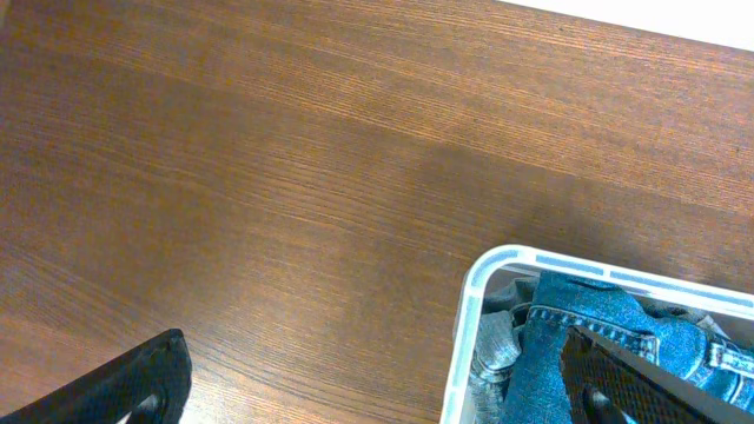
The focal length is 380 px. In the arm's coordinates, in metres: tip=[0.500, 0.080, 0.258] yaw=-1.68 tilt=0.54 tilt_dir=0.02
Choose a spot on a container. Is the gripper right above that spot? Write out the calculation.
Container: pixel (511, 259)
Going straight down, the gripper lands at: (398, 272)
Offset right in the picture ~ 0.069 m
Offset up in the picture ~ 0.019 m
Picture right, in the arm's axes = (cos(yaw), sin(yaw)) = (cos(-1.68), sin(-1.68)) = (-0.109, -0.994)
Picture up, in the arm's axes = (-sin(yaw), cos(yaw)) = (0.994, -0.109)
Move = offset right * picture right + offset up * picture up = 0.069 * (-0.109, -0.994) + 0.019 * (0.994, -0.109) = (0.011, -0.071) m
Goal = tip + move = (0.500, 0.080) + (0.011, -0.071) = (0.511, 0.009) m
Length of the move = sqrt(0.011**2 + (-0.071)**2) = 0.072 m
Lined up (within 0.02 m)? 0.072 >= 0.02, so no
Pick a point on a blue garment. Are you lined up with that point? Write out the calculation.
Blue garment: pixel (516, 388)
Going straight down, the gripper lands at: (398, 272)
Offset right in the picture ~ 0.075 m
Offset up in the picture ~ -0.060 m
Picture right, in the arm's axes = (cos(yaw), sin(yaw)) = (cos(-1.68), sin(-1.68)) = (-0.109, -0.994)
Picture up, in the arm's axes = (-sin(yaw), cos(yaw)) = (0.994, -0.109)
Move = offset right * picture right + offset up * picture up = 0.075 * (-0.109, -0.994) + (-0.060) * (0.994, -0.109) = (-0.068, -0.068) m
Goal = tip + move = (0.500, 0.080) + (-0.068, -0.068) = (0.432, 0.012) m
Length of the move = sqrt((-0.068)**2 + (-0.068)**2) = 0.096 m
Lined up (within 0.02 m)? 0.096 >= 0.02, so no
